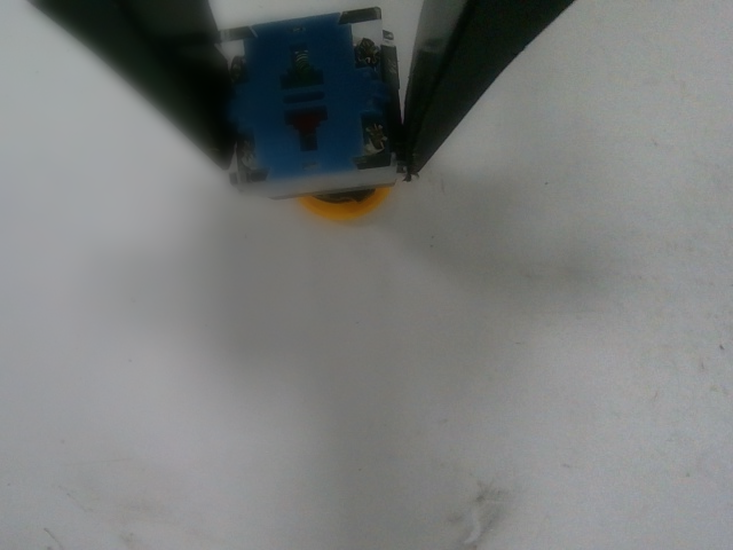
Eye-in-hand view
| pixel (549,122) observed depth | 15.6 cm. |
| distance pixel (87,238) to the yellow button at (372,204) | 10.5 cm. |
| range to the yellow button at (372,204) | 15.9 cm. |
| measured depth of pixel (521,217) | 15.8 cm. |
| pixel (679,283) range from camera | 15.8 cm. |
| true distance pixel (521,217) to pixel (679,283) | 6.0 cm. |
